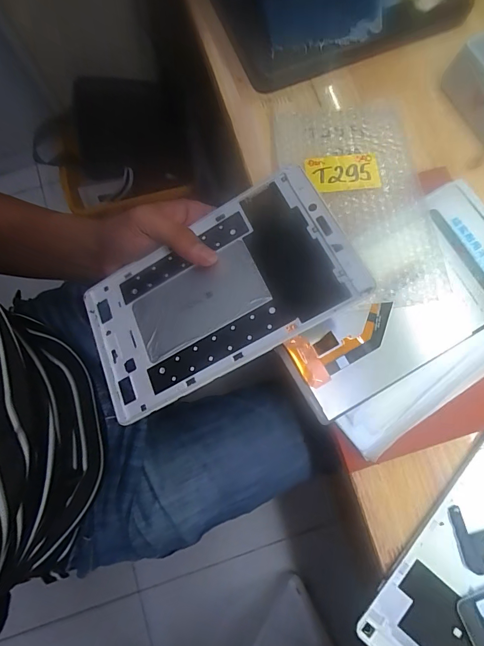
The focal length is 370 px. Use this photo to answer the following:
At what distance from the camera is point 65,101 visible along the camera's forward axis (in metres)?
0.82

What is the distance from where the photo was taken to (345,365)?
12.62 inches

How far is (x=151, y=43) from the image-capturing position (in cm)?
70.9

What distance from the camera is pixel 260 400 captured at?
0.48 meters

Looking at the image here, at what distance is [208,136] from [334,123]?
0.52 meters

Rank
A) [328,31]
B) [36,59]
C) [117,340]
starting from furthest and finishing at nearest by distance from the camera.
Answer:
[36,59]
[328,31]
[117,340]

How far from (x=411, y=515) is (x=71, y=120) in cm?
98.9

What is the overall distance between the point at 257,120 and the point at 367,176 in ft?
0.43

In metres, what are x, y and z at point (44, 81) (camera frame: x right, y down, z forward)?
(-0.426, -0.521, 0.790)

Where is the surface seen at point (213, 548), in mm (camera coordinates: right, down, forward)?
(-77, 595, 969)

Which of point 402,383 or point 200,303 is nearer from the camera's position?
point 200,303

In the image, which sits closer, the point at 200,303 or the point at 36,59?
the point at 200,303

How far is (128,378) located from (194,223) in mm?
130

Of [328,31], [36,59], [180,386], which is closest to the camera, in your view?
[180,386]

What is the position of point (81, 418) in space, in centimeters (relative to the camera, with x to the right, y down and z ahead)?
(-17.9, 10.6, 40.8)

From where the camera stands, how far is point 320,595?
0.91m

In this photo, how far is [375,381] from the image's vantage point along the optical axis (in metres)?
0.32

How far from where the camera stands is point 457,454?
0.32m

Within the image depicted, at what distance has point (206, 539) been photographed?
0.98 meters

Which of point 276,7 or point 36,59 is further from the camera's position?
point 36,59

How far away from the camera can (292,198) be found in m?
0.27

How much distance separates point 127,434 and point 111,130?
0.74 meters

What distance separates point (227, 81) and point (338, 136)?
13.6 centimetres
